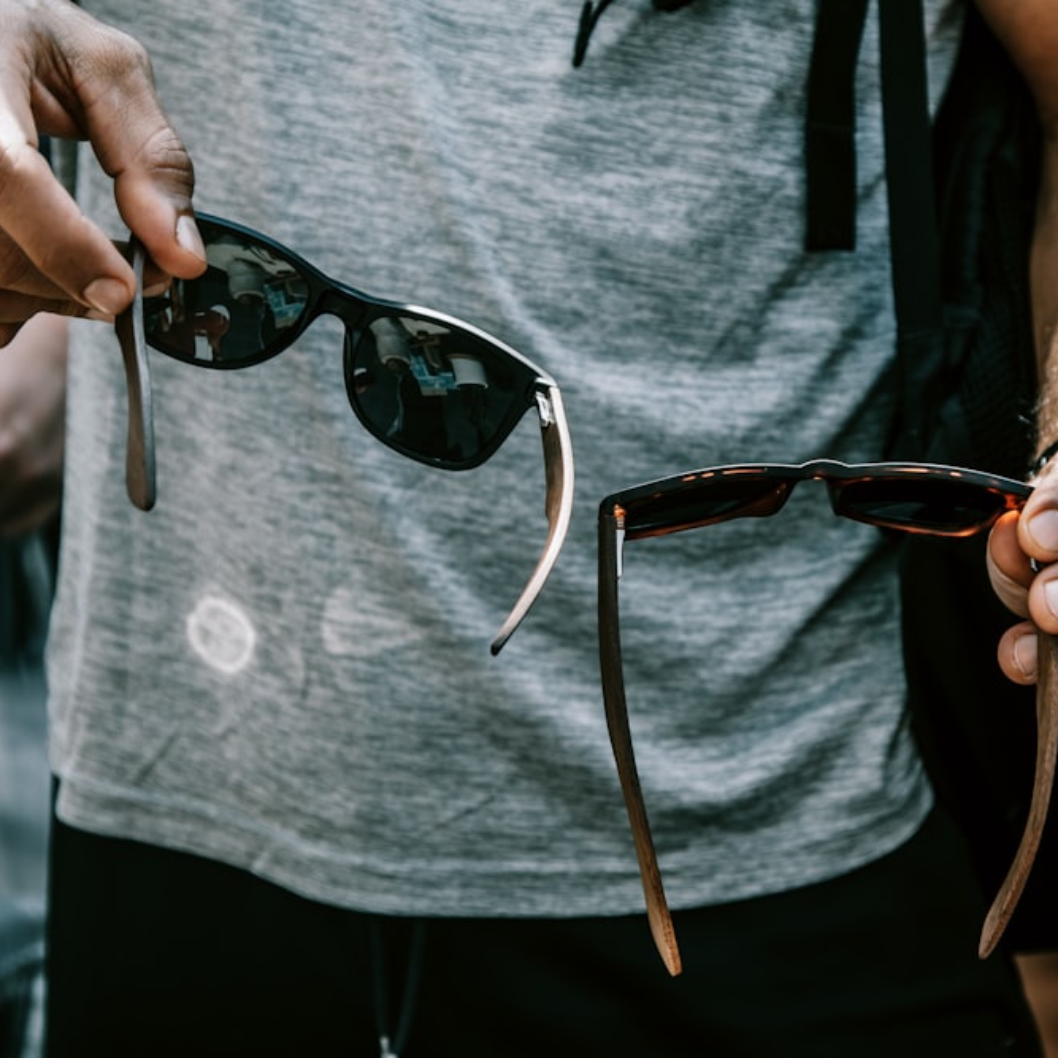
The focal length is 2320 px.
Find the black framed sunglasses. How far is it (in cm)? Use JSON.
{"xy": [760, 498], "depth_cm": 72.1}
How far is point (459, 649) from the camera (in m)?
0.857
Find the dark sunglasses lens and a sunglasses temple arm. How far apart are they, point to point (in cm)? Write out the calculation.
Dark sunglasses lens: at (435, 389), depth ≈ 75.7 cm
Sunglasses temple arm: at (627, 744), depth ≈ 70.2 cm
Gap across the image ≈ 12.6 cm
Depth gap = 75.7 - 70.2 = 5.5 cm
Total distance = √(gap across the image² + depth gap²) = √(12.6² + 5.5²) = 13.7 cm
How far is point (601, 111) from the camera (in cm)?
85.8
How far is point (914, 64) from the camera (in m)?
0.866
